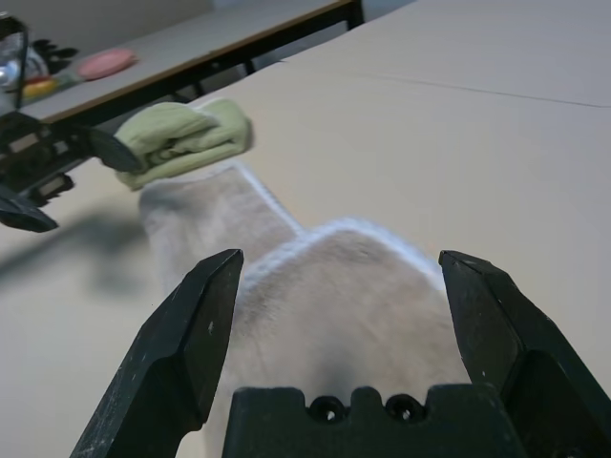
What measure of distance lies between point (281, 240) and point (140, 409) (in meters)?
0.22

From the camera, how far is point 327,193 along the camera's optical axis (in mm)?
348

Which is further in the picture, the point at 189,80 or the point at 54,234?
the point at 189,80

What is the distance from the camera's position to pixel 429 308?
16.3 centimetres

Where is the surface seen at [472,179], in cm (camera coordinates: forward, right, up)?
(31.1, 14.4, 4.4)

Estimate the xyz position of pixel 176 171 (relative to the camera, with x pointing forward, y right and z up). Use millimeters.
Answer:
(463, -153, 76)

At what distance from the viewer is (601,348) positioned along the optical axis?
18.1 cm

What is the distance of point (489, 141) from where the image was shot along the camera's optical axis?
35.1 centimetres

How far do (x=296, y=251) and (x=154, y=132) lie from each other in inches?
12.78

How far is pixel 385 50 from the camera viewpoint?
677mm

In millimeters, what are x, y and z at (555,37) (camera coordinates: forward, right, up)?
(523, 364, 278)

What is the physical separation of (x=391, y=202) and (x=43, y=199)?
0.29 meters

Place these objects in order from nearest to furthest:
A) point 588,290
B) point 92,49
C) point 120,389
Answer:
point 120,389, point 588,290, point 92,49

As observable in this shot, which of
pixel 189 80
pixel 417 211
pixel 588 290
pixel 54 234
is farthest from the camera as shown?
pixel 189 80

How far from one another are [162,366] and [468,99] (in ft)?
1.51

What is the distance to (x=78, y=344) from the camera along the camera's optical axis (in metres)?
0.27

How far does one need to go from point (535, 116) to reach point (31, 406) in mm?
483

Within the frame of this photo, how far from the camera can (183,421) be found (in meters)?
0.08

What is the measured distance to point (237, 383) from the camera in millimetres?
202

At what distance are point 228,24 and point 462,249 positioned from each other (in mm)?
1536

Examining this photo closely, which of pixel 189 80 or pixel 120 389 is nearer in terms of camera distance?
pixel 120 389

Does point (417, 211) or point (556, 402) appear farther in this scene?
point (417, 211)

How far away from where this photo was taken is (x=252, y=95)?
65.1cm
